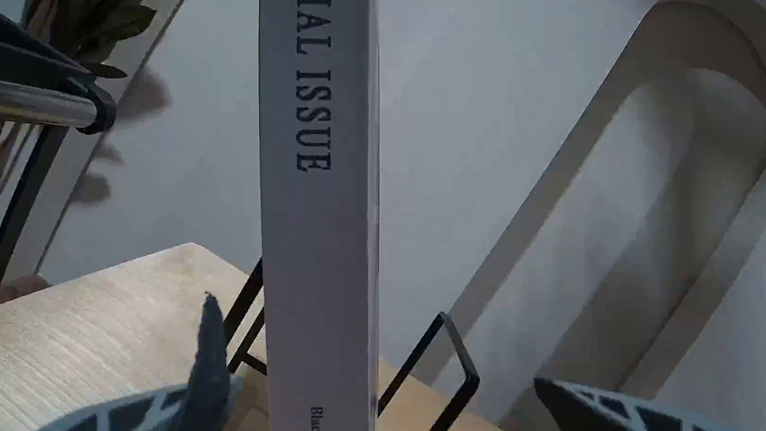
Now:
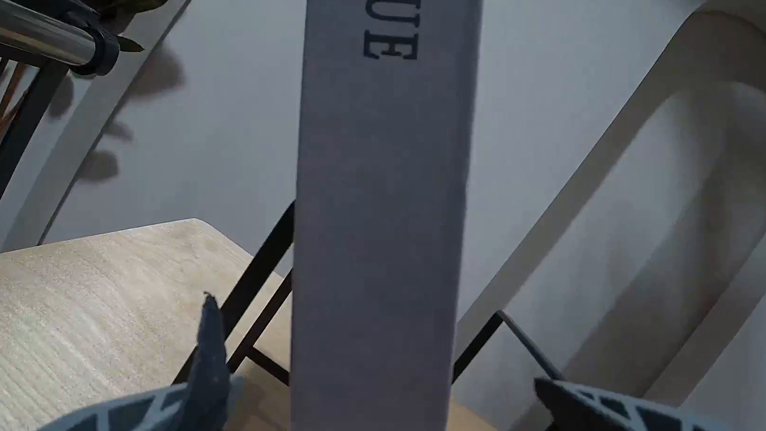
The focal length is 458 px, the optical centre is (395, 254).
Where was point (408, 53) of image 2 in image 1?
[324, 166]
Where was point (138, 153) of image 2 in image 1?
[129, 175]
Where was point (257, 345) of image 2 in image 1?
[250, 351]
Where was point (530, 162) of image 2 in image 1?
[503, 162]
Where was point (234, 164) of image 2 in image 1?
[221, 180]
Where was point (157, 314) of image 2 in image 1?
[167, 331]
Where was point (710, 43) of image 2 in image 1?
[674, 34]
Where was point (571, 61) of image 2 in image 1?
[537, 62]
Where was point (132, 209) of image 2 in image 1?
[125, 229]
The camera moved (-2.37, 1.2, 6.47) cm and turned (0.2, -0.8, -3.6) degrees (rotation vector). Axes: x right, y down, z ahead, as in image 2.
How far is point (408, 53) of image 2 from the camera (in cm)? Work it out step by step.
Same point in image 1: (324, 166)
Lens distortion: small
Without the rotation = (324, 166) rotated by (-0.2, 0.8, 3.6) degrees = (336, 164)
Parallax in y = 164 - 53 = 111 px
Pixels from centre = 164 - 254 = -90 px
Depth = (focal length * move down - pixels from centre * move ahead) / parallax = (458 * 1.2 - (-90) * 6.47) / 111 = (549.6 - (-582.3)) / 111 = 1131.9 / 111 = 10.2 cm
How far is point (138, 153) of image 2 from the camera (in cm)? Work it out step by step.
Same point in image 1: (129, 175)
Lens distortion: too large to triangulate
Estimated depth: about 147.2 cm
